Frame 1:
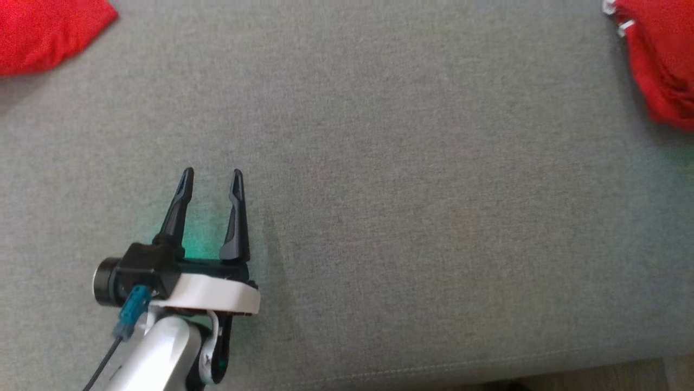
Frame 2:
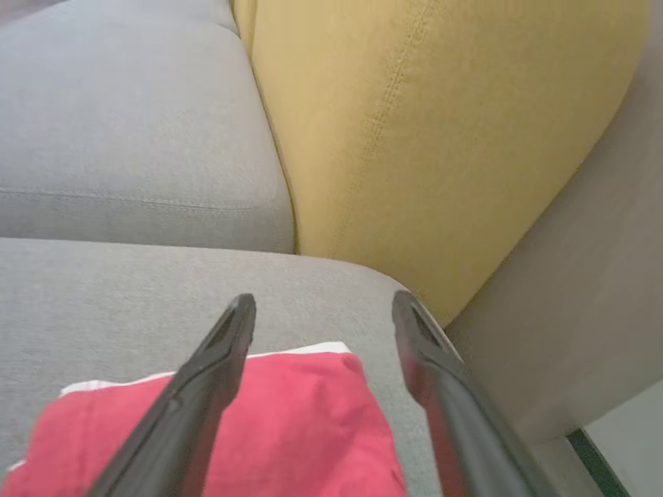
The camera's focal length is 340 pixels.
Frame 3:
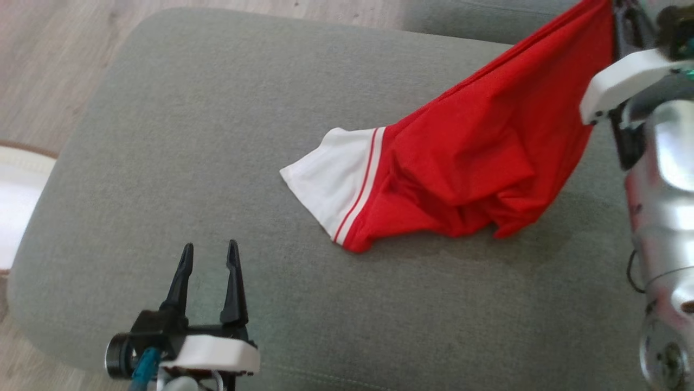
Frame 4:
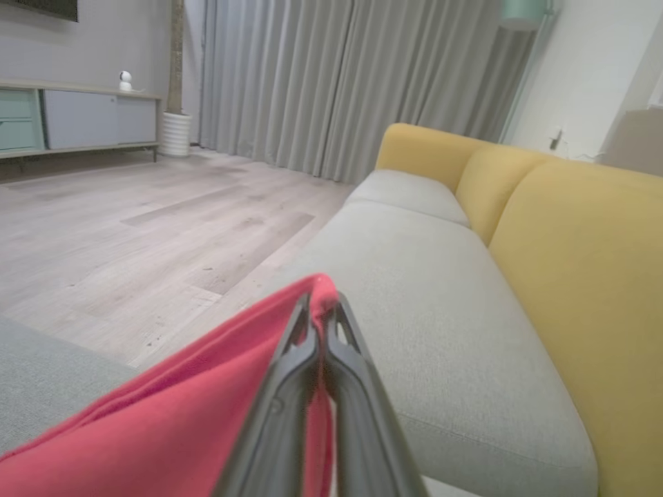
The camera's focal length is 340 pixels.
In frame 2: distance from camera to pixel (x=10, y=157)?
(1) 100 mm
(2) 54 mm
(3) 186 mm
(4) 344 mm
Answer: 4
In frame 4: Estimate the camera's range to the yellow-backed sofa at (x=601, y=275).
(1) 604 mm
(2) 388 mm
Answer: 1
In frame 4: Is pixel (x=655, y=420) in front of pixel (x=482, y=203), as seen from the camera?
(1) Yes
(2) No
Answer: 1
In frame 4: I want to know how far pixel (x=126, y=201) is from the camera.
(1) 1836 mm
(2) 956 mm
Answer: 1
